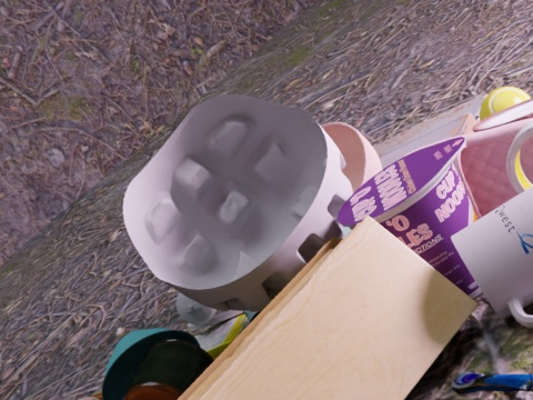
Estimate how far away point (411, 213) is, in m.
0.883
